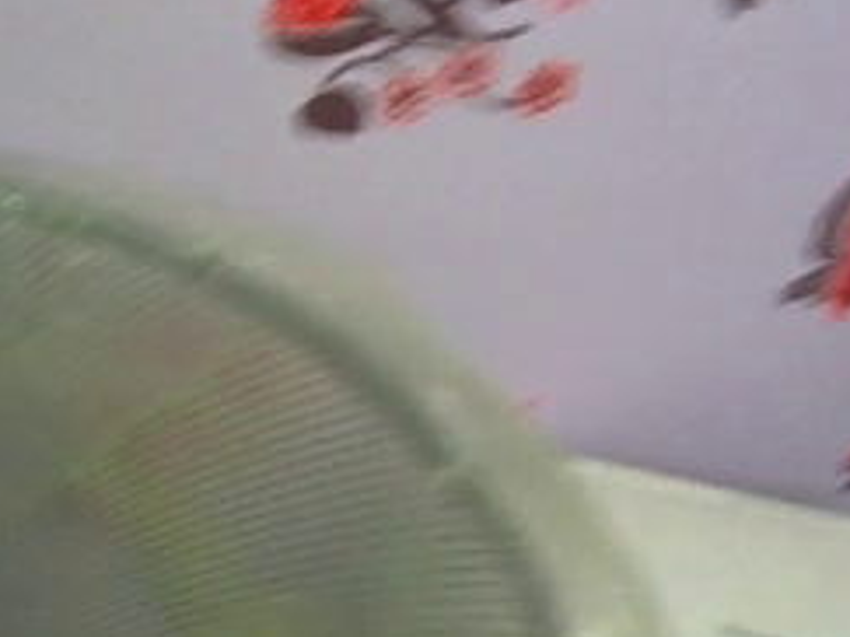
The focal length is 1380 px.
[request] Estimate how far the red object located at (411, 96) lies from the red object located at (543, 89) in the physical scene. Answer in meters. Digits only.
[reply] 0.051
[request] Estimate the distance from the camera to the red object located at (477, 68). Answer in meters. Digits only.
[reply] 0.461
